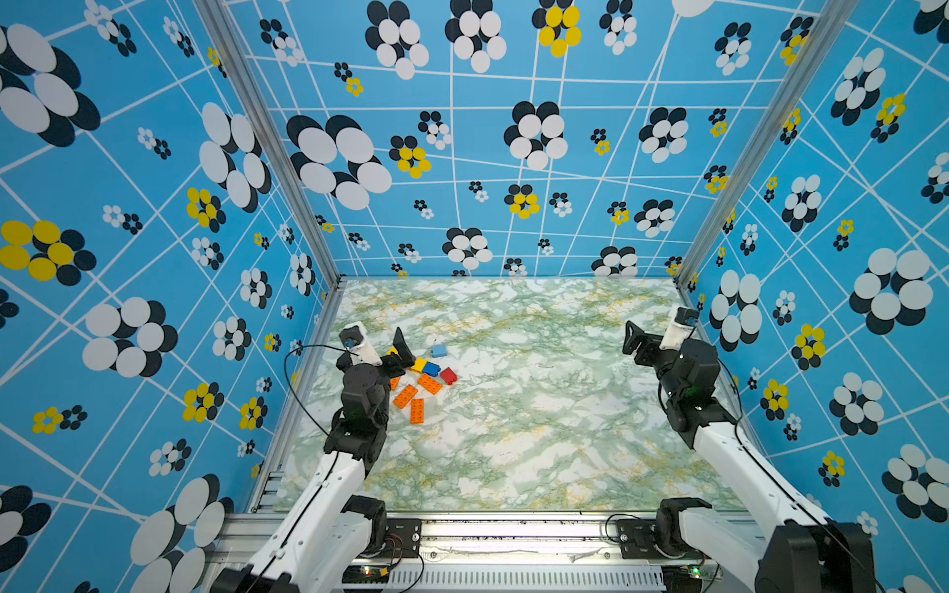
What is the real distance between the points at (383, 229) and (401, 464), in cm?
67.7
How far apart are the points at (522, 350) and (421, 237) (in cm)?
46.7
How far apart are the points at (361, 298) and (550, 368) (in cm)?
63.8
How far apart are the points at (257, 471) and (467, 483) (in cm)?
51.1
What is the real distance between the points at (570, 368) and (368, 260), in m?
0.733
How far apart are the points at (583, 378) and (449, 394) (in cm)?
36.7
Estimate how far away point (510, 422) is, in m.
0.911
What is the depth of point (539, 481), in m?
0.827
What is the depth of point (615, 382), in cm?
97.7
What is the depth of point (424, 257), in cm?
120.8
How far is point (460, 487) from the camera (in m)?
0.818
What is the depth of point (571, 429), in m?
0.899
